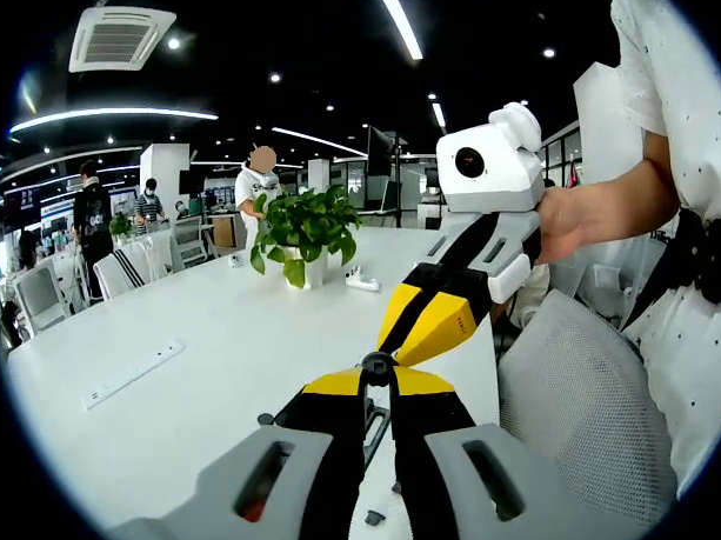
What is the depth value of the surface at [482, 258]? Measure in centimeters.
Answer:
About 14.1 centimeters.
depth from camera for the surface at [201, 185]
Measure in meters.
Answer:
3.280 meters, roughly.
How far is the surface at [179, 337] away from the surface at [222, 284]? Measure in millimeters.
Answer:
approx 356 millimeters
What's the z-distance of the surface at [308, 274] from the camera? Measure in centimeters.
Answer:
Looks like 70.5 centimeters.
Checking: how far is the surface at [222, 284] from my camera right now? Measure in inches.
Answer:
I'd estimate 30.8 inches.
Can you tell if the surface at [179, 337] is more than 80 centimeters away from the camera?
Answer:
No
